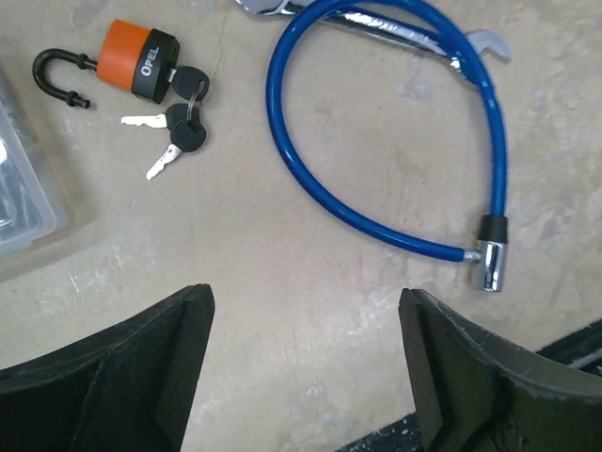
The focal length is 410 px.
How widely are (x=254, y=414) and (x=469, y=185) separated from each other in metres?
0.251

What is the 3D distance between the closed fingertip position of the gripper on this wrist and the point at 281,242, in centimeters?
16.3

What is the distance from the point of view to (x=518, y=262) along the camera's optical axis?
334mm

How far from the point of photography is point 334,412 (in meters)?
0.319

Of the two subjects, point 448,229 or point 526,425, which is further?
point 448,229

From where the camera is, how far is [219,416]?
30.8 centimetres

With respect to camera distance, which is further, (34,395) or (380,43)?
(380,43)

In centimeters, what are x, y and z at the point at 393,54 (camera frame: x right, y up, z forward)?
(7.4, 13.6, 31.6)

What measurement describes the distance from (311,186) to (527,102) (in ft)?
0.662

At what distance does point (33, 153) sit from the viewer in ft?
0.930

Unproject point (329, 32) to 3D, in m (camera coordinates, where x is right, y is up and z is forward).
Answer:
(0.022, 0.148, 0.310)

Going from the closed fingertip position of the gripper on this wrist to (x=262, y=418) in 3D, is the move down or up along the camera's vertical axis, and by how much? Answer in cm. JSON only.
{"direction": "down", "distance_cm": 12.3}

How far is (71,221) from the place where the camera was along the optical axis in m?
0.292

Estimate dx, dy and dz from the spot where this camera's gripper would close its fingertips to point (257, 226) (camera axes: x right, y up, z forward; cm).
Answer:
(-3.4, 2.5, 15.9)

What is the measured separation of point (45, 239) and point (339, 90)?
0.237m

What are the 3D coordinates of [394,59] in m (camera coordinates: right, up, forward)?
(0.075, 0.132, 0.316)

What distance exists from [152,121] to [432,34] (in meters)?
0.223

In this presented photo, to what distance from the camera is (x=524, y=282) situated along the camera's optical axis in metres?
0.336

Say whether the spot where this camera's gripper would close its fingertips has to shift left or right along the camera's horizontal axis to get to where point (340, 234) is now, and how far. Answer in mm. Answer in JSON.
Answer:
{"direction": "right", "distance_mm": 29}

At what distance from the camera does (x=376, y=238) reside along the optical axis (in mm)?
319

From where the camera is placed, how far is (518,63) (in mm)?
329

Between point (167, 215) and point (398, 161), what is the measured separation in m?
0.180

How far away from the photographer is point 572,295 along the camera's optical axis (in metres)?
0.342

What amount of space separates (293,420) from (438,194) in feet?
0.702

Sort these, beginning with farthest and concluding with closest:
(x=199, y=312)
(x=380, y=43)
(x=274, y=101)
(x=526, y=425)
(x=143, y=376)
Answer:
(x=380, y=43), (x=274, y=101), (x=199, y=312), (x=143, y=376), (x=526, y=425)

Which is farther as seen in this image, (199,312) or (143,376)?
(199,312)

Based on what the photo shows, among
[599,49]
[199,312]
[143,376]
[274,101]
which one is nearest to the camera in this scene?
[143,376]
